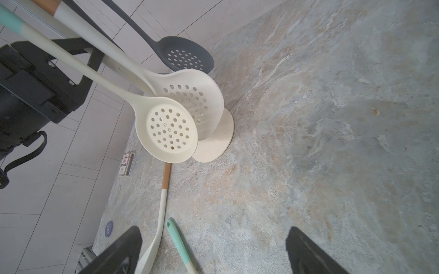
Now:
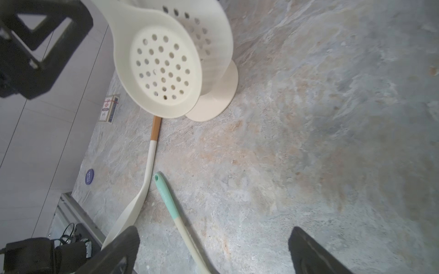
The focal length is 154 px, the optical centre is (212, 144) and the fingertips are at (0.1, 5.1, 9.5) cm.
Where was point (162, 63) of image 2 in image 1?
[168, 125]
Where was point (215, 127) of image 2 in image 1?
[215, 172]
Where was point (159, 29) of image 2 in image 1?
[165, 105]
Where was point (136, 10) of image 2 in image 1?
[149, 98]
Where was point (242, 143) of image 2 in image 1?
[238, 184]
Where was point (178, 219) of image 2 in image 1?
[190, 264]
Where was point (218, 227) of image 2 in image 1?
[226, 268]
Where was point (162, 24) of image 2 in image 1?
[167, 103]
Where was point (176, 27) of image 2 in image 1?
[176, 103]
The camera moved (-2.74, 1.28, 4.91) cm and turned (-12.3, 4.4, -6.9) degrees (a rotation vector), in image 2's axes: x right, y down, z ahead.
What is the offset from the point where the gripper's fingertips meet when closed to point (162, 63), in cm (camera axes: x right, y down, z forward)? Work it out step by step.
Same point in image 1: (168, 125)
Lens distortion: small, but non-square pixels can throw off triangulation
Estimated depth ≈ 19.4 cm
Right of the camera ≈ -6.3 cm
Down from the camera ≈ -9.6 cm
From the fingertips = (right, down, depth) - fingertips = (-6.3, -9.6, 19.4) - (0.1, 5.1, 9.5) = (-6.4, -14.7, 9.9) cm
Between the fingers? no
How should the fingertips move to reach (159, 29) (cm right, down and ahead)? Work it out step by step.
Same point in image 1: (165, 105)
Lens distortion: small, but non-square pixels can throw off triangulation
Estimated depth ≈ 17.6 cm
Right of the camera ≈ -6.1 cm
Down from the camera ≈ -12.3 cm
From the fingertips = (right, down, depth) - fingertips = (-6.1, -12.3, 17.6) - (0.1, 5.1, 9.5) = (-6.2, -17.4, 8.1) cm
Between the fingers? no
